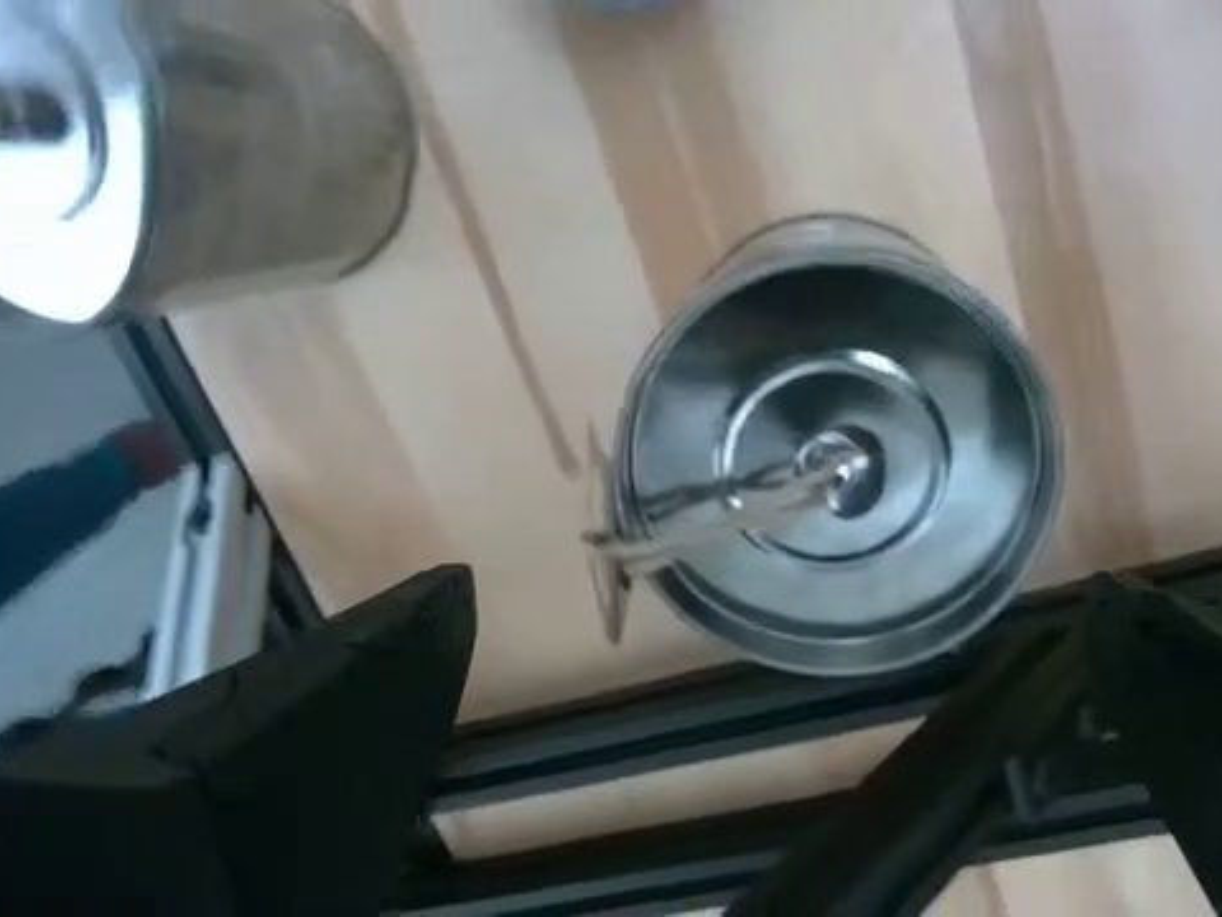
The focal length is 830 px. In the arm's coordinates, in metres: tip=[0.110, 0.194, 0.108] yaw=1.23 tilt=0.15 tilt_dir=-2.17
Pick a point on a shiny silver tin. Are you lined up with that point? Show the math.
Shiny silver tin: at (831, 477)
Going straight down, the gripper lands at: (794, 506)
Offset right in the image ≈ 0.007 m
Offset up in the image ≈ 0.006 m
Image right, in the arm's axes = (cos(yaw), sin(yaw)) = (cos(1.23), sin(1.23)) = (0.334, 0.942)
Image up, in the arm's axes = (-sin(yaw), cos(yaw)) = (-0.942, 0.334)
Move = offset right × image right + offset up × image up = 0.007 × (0.334, 0.942) + 0.006 × (-0.942, 0.334) = (-0.003, 0.009) m
Goal = tip + move = (0.110, 0.194) + (-0.003, 0.009) = (0.107, 0.203) m
Length of the move = √((-0.003)² + 0.009²) = 0.009 m
Lined up (within 0.02 m)? 0.009 < 0.02, so yes
